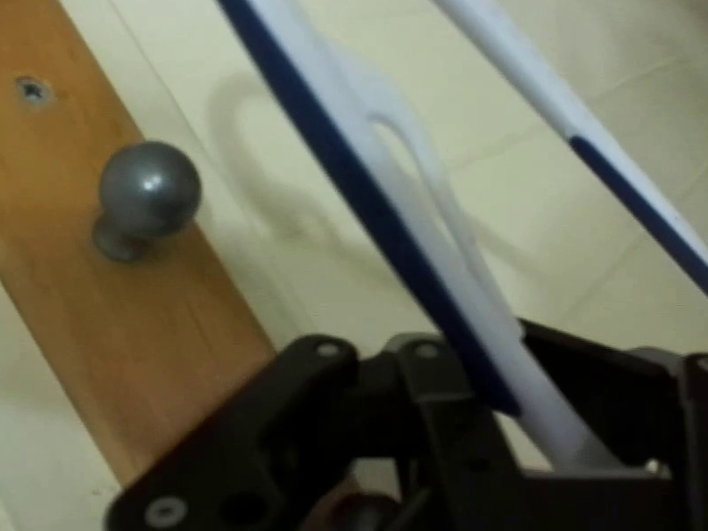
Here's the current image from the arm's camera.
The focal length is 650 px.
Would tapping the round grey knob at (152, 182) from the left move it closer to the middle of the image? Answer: yes
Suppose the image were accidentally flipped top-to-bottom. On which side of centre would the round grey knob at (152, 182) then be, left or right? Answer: left
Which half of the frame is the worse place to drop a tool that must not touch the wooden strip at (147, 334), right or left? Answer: left
